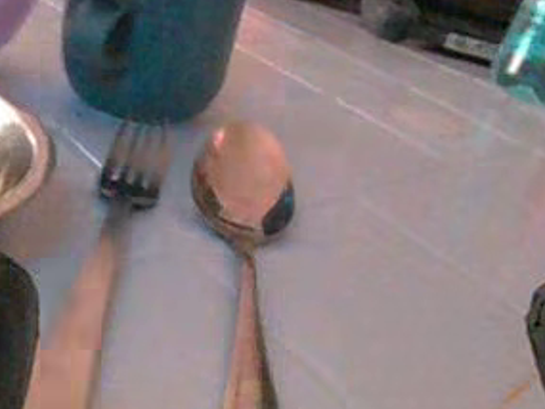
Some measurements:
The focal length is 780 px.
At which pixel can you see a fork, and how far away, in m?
(x=81, y=325), 0.185 m

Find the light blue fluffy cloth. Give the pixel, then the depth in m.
not in frame

